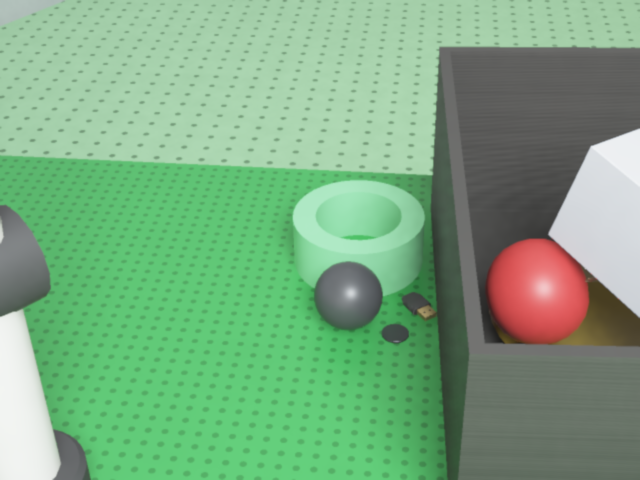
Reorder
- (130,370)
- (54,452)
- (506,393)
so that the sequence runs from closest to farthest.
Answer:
(506,393), (54,452), (130,370)

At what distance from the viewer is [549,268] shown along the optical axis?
74.1 centimetres

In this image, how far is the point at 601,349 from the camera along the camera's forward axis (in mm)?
552

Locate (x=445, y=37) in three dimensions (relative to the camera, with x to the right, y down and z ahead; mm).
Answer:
(393, -634, 3137)

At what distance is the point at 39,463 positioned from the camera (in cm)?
64.3

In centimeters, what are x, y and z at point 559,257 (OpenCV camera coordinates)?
(17.9, 1.3, 74.8)

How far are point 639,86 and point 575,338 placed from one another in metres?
0.238

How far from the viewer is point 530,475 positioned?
605mm

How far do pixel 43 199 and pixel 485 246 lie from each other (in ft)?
1.439

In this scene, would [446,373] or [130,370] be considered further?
[130,370]

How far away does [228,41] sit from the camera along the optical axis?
3.144 metres

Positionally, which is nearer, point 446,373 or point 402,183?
point 446,373

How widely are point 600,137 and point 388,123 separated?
1.799 metres

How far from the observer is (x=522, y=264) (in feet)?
2.448

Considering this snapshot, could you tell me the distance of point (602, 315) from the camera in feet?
2.715

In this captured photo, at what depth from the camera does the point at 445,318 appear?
2.436 ft

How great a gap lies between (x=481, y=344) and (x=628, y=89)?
16.39 inches
